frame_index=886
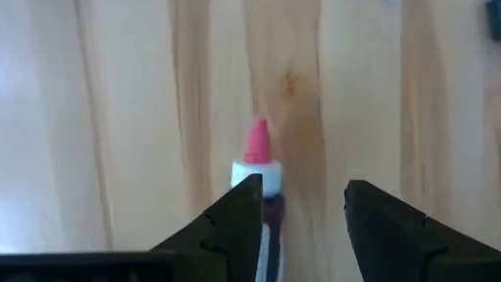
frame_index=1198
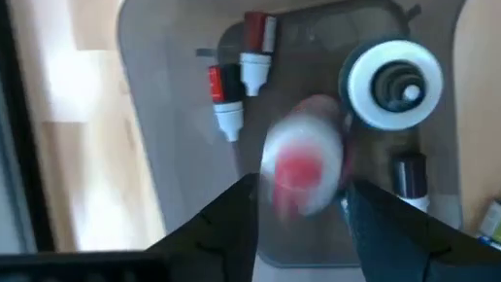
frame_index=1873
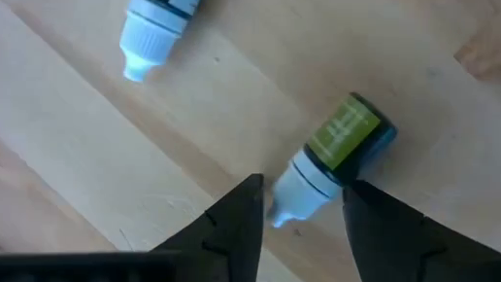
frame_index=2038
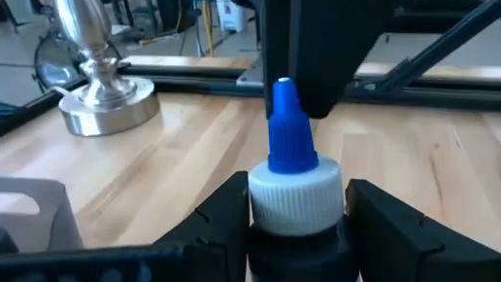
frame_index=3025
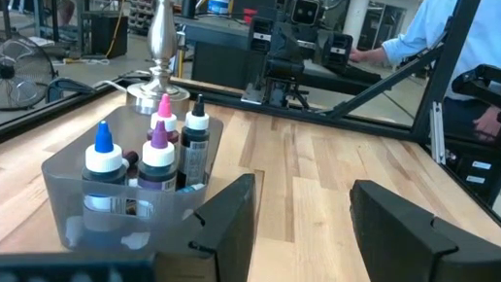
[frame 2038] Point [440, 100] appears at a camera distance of 40 cm.
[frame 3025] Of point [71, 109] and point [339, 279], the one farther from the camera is point [71, 109].
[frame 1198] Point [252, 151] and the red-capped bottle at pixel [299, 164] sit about 12 cm from each other.
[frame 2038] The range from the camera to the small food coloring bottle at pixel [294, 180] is 8 cm.
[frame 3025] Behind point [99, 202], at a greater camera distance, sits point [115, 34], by 326 cm.
